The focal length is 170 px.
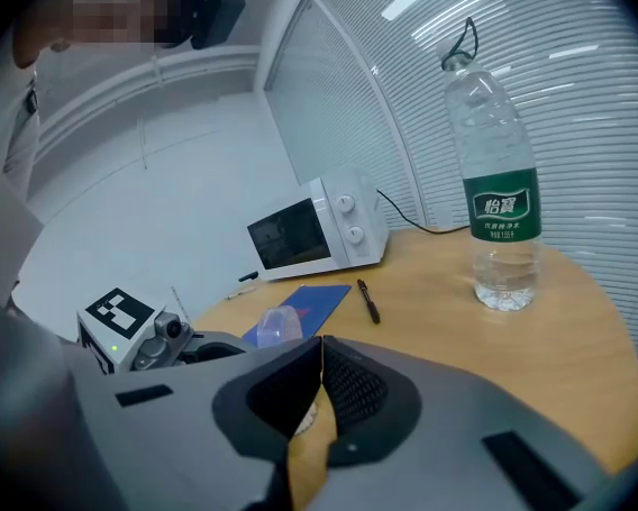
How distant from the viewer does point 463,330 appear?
6.00 inches

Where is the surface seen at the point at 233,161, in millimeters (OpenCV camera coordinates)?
(-842, -913, 1425)

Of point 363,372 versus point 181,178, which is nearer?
point 363,372

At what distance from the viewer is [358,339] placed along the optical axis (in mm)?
215

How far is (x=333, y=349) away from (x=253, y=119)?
7.053 ft

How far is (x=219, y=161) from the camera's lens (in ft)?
4.524

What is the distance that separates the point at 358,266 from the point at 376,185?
22.96 inches

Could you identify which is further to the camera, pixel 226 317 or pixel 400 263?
pixel 226 317

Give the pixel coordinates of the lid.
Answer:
(279, 326)

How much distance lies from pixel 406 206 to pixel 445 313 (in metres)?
0.678

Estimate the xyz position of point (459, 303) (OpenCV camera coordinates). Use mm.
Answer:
(198, 69, 192)

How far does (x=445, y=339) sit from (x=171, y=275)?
6.118ft

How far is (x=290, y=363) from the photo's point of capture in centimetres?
7.4

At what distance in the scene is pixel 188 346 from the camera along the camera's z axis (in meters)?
0.141

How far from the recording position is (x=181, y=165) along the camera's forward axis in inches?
48.91

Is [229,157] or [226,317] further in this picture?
[229,157]

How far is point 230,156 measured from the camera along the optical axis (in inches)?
55.68

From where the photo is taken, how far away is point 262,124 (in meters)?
1.489
